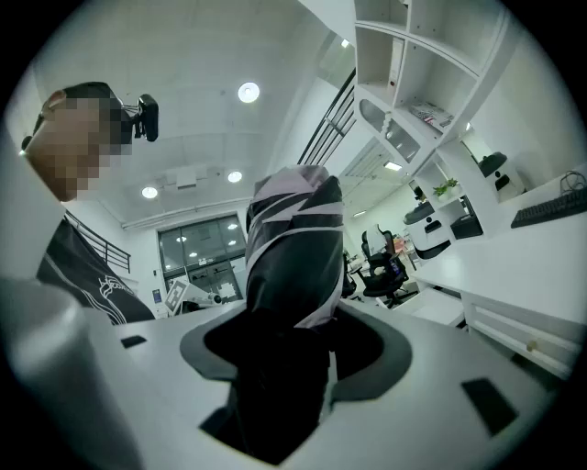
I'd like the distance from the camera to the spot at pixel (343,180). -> 127in.
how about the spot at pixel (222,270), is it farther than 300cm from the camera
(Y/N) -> Y.
